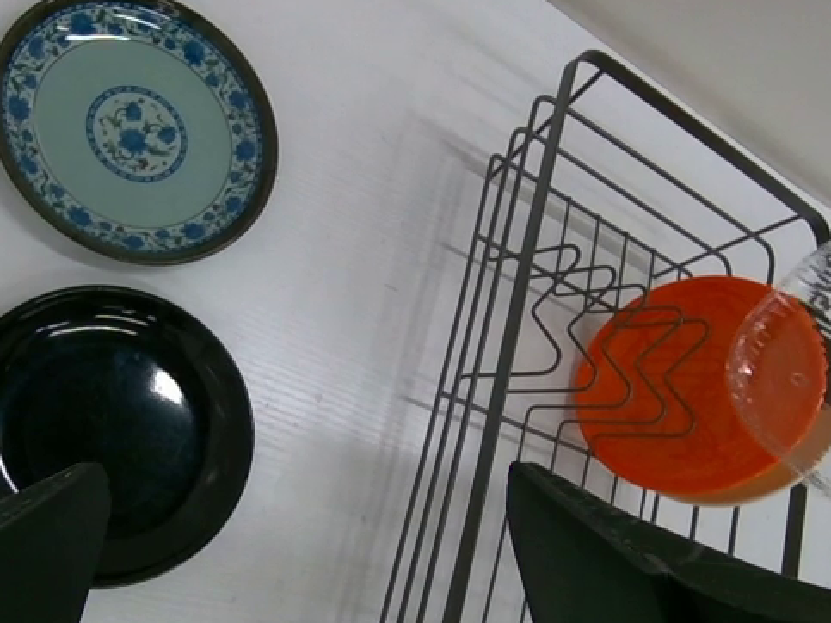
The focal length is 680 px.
Query: Sorting detections by x descending, would the black plate at pixel (110, 377) come after or before an object sitting exactly at the image centre?
a: after b: before
Result: a
Query: If the camera pans right, will the teal plate at pixel (135, 128) drift toward the middle of the frame?
a: yes b: no
Result: b
